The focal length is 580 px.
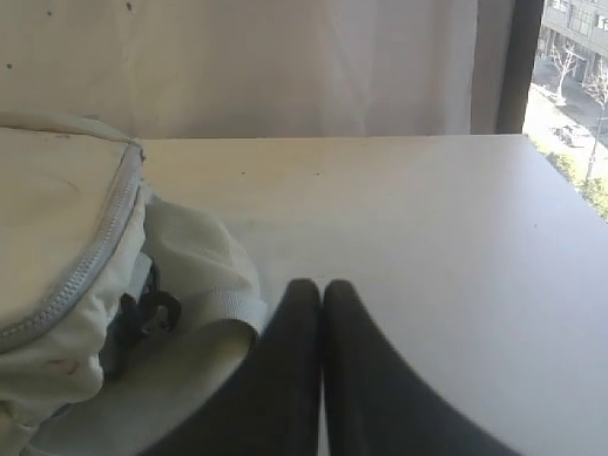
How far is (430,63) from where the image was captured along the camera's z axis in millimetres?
768

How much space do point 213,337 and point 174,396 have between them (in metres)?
0.044

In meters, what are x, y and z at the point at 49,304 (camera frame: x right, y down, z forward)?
(-0.126, 0.037, 0.294)

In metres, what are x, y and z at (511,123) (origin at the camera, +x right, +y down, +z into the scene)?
(0.439, -0.221, 1.212)

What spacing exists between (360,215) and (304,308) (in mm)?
475

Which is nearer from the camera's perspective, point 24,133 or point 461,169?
point 24,133

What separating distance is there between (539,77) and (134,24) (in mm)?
962

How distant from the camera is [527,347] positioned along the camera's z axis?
0.406 meters

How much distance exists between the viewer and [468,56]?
77.0cm

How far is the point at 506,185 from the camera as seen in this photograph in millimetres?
633

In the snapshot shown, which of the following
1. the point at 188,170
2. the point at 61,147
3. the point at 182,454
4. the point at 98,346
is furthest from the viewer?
the point at 188,170

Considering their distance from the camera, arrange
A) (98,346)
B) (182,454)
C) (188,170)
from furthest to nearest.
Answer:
(188,170) > (98,346) > (182,454)

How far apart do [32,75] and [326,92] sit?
37.9 cm

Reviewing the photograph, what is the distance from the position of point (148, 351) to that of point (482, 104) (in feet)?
3.204

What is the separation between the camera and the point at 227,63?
74.4 cm

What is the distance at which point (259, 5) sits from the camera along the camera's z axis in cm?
71.1

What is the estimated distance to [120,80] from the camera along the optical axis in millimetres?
744

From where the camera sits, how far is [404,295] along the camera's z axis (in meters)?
0.458

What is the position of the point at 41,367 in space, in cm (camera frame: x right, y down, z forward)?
(-12.7, 6.7, 28.9)

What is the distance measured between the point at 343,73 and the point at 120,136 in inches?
15.56

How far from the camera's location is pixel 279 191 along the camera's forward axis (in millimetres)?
622

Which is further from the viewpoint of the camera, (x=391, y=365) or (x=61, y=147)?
(x=61, y=147)

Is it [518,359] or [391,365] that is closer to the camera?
[391,365]
